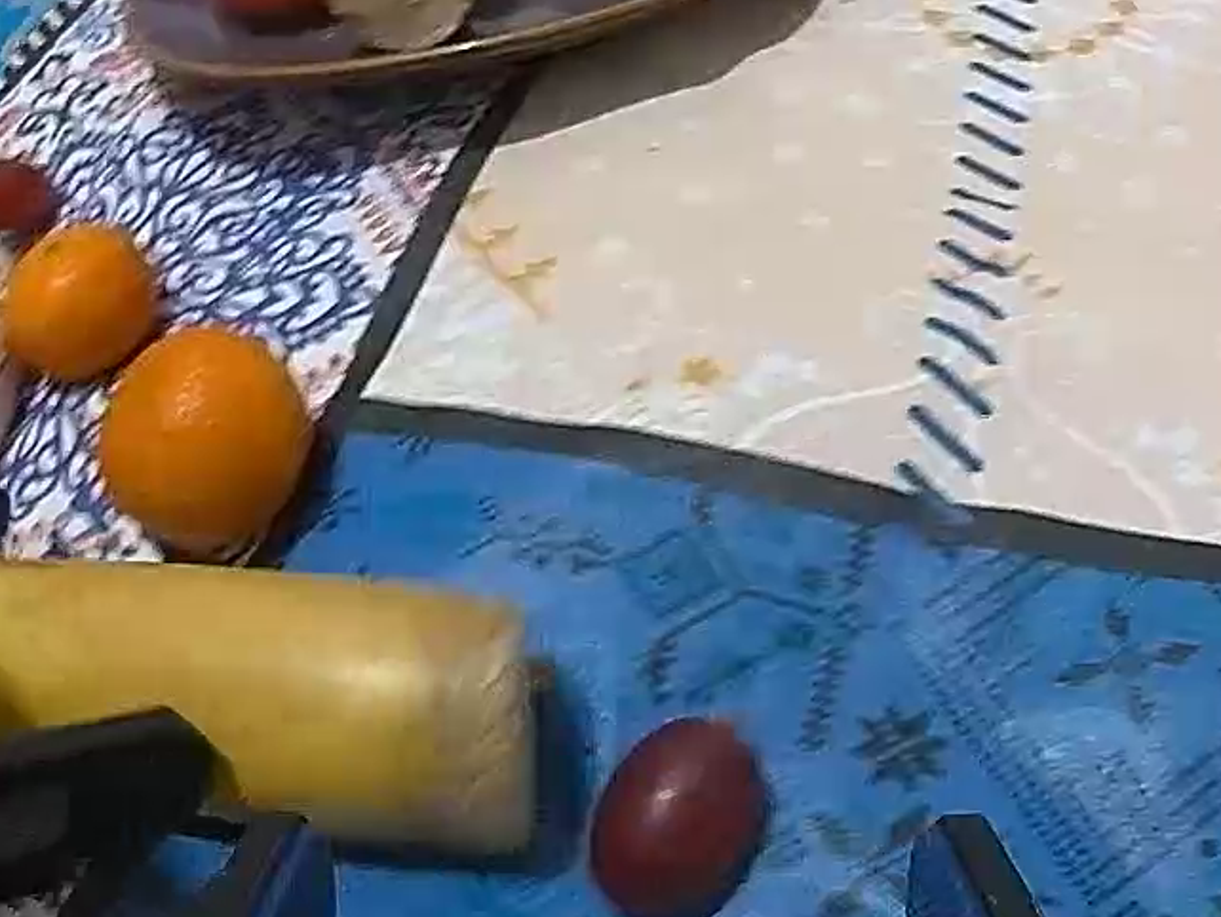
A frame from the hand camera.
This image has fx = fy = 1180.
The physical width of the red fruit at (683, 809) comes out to 21mm.
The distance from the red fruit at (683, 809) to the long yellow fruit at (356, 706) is 44mm.
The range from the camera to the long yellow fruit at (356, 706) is 142mm.
